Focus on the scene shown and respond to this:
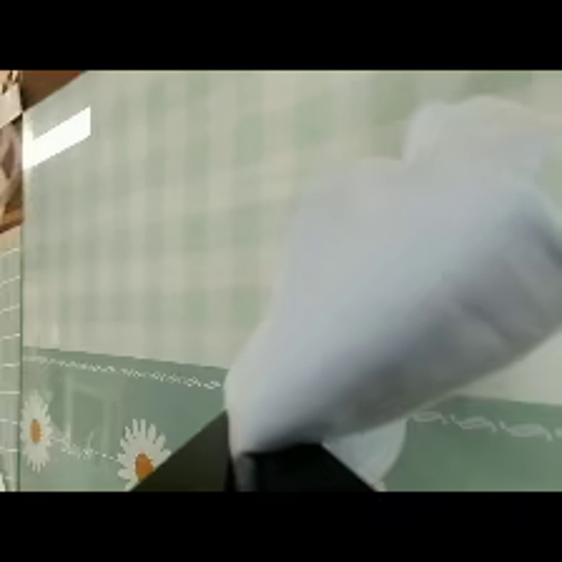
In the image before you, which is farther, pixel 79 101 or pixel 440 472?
pixel 79 101

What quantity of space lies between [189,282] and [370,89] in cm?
26.8

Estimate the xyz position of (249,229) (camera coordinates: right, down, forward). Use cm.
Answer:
(0.5, -7.5, 51.7)

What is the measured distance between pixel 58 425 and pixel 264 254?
486 millimetres

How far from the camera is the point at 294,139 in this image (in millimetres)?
465

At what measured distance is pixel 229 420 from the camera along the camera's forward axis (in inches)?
7.25

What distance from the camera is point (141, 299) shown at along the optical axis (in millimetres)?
664

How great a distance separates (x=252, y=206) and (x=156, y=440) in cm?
29.3

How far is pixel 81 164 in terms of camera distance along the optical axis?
756 mm

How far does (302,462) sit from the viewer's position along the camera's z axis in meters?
0.146

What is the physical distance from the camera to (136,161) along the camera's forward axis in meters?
0.653

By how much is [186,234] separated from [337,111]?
21.8 cm

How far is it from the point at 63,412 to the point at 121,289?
0.239 meters

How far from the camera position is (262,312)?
0.513 meters

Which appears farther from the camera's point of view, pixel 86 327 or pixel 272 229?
pixel 86 327

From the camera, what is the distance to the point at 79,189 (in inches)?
30.07

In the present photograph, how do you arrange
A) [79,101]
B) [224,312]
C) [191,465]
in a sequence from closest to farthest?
[191,465], [224,312], [79,101]

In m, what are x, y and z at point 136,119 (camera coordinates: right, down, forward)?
(-0.120, -0.218, 0.648)

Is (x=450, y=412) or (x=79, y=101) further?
(x=79, y=101)

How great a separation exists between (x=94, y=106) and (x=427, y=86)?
480 millimetres

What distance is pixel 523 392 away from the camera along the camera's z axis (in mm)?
349

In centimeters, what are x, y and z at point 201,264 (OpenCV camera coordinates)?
(-4.2, -4.8, 57.4)

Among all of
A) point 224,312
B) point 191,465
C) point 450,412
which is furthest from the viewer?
point 224,312
